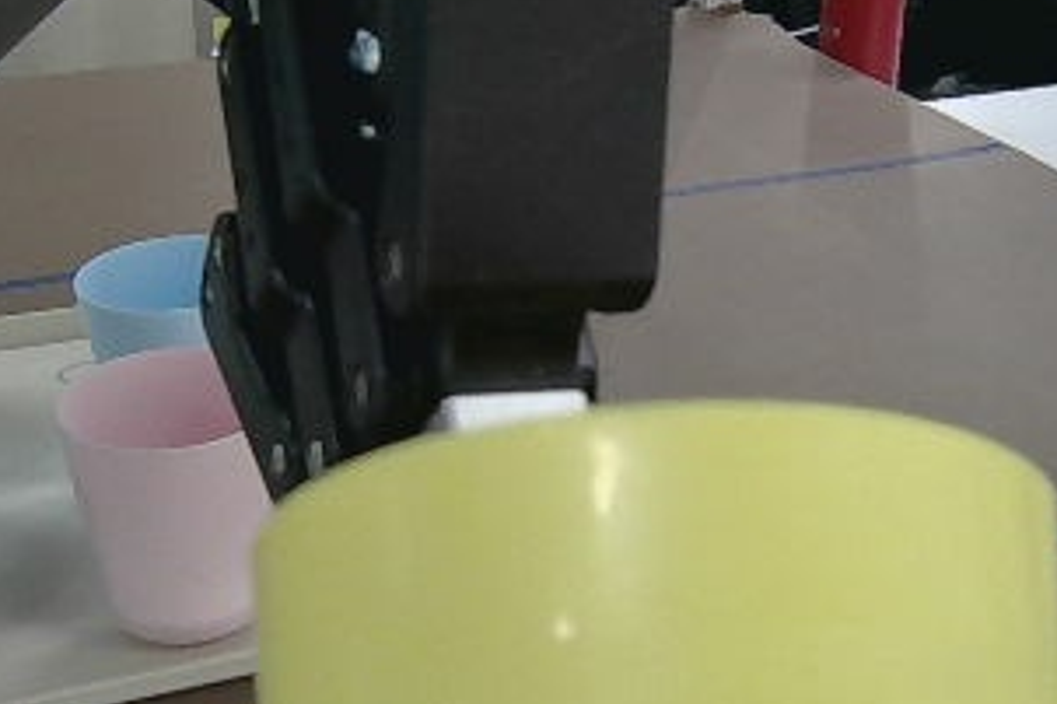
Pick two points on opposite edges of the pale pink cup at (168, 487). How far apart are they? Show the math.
Real size ≈ 10.0 cm
Edge pixels: (126, 359), (218, 635)
Apparent size = √((218 - 126)² + (635 - 359)²) = 291 px
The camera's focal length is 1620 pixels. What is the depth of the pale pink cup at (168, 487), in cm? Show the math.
Distance = focal length × real size / apparent size = 1620 × 10.0 / 291 = 55.7 cm
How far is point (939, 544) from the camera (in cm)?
11.9
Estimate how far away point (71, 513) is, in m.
0.633
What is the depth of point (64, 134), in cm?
107.1
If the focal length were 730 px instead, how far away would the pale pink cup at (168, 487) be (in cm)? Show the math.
Distance = focal length × real size / apparent size = 730 × 10.0 / 291 = 25.1 cm
